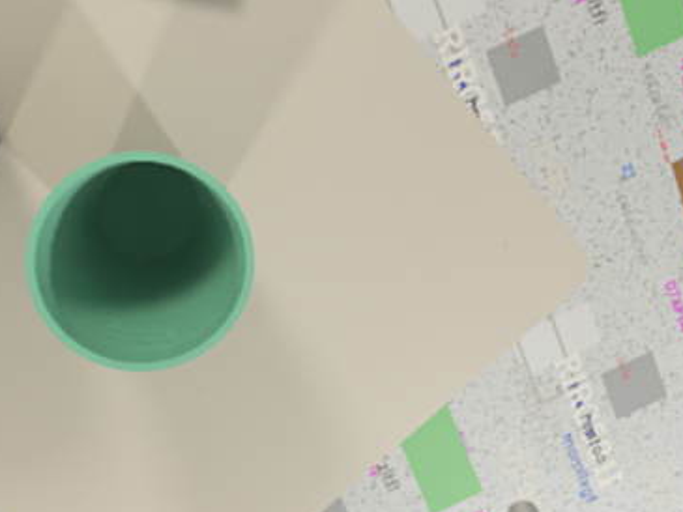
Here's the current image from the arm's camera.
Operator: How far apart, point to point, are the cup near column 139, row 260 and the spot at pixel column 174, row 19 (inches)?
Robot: About 4.4 in, straight-line.
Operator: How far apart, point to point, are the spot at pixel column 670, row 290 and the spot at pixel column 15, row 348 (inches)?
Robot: About 13.3 in, straight-line.
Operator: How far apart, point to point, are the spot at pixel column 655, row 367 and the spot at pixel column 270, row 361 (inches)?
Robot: About 8.2 in, straight-line.
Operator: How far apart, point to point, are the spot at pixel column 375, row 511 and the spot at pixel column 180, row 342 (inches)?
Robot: About 7.8 in, straight-line.
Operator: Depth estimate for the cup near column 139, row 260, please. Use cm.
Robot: Approximately 35.1 cm.
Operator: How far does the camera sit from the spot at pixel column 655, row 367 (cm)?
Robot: 43.6 cm.
